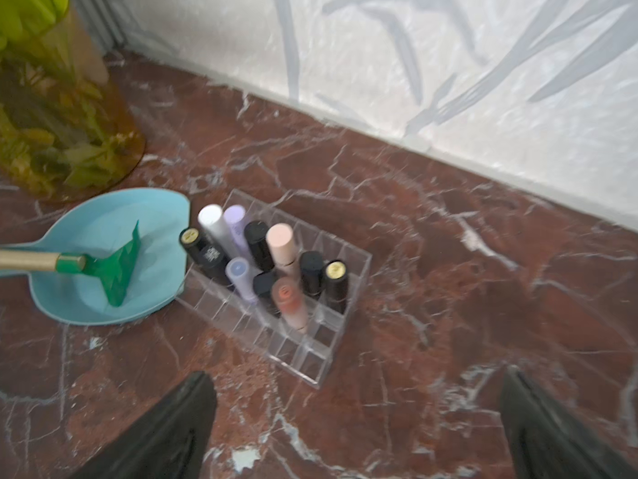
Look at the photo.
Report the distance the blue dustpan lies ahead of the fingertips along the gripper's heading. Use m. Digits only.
0.235

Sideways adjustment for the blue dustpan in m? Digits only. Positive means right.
-0.296

